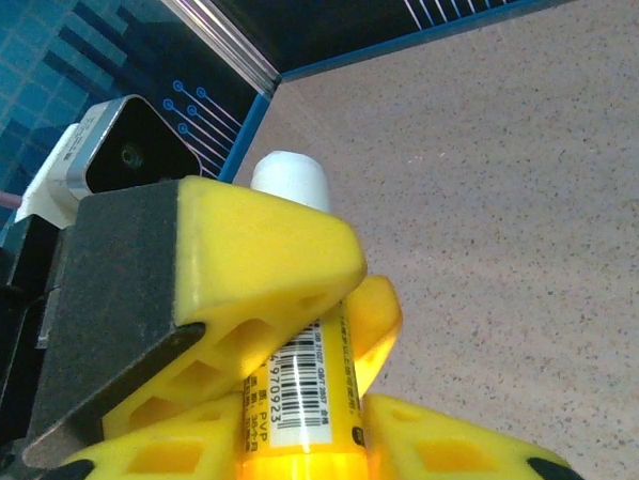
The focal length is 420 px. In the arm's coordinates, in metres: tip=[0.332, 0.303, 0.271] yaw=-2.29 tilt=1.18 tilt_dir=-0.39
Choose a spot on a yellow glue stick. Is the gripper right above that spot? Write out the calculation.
Yellow glue stick: pixel (305, 464)
Where the gripper would land: (307, 416)
Error right in the picture ≈ 0.009 m
Error up in the picture ≈ -0.012 m
Picture right, in the arm's axes = (cos(yaw), sin(yaw)) = (cos(-2.29), sin(-2.29)) = (-0.659, -0.752)
Picture up, in the arm's axes = (-sin(yaw), cos(yaw)) = (0.752, -0.659)
Move = error right · picture right + error up · picture up = 0.009 · (-0.659, -0.752) + (-0.012) · (0.752, -0.659) = (-0.015, 0.001) m
Target = tip + move = (0.332, 0.303) + (-0.015, 0.001) = (0.317, 0.304) m
Distance to move = √((-0.015)² + 0.001²) = 0.015 m
Lined up (within 0.02 m)? 0.015 < 0.02, so yes
